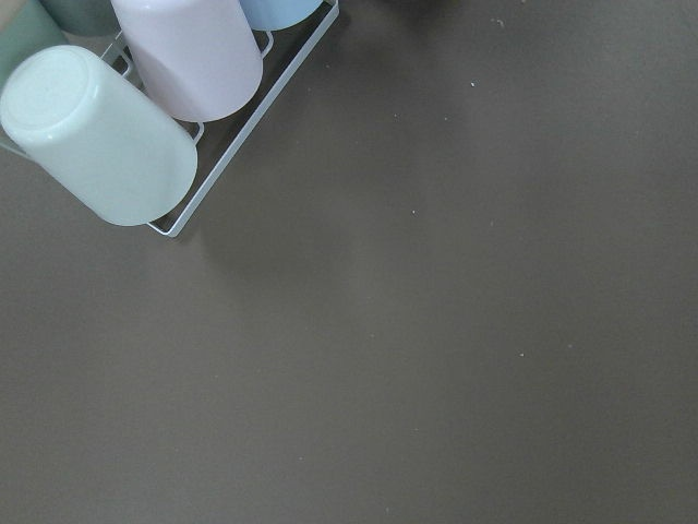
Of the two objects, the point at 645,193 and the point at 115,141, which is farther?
the point at 645,193

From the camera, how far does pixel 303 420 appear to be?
381mm

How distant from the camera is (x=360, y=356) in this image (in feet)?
1.256

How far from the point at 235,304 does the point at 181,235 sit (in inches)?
2.74

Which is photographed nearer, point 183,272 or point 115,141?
point 115,141

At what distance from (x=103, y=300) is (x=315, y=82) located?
0.241m

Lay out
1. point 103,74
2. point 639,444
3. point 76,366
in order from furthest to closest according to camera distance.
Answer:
point 76,366
point 639,444
point 103,74

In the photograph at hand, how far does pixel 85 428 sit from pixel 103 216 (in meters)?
0.185

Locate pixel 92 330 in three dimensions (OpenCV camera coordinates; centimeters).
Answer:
(-20.1, 5.1, 39.6)

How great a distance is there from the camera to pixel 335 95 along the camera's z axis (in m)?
0.405

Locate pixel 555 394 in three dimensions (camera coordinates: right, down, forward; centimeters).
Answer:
(15.1, 9.5, 37.0)

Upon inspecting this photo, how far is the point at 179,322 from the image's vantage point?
15.47 inches

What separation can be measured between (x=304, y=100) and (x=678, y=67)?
0.294 m

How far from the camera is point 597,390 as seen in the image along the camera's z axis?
1.211ft

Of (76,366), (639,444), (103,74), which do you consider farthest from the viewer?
(76,366)

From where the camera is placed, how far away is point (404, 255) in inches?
15.30

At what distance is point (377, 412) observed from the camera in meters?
0.378

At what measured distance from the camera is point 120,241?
0.401 m

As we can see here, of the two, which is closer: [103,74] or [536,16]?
[103,74]

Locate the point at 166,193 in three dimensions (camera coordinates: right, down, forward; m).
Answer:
(-0.108, -0.042, 0.299)

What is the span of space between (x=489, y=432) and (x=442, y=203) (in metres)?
0.174

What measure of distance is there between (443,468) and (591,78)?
1.048 ft

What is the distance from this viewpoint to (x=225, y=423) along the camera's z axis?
0.384 m
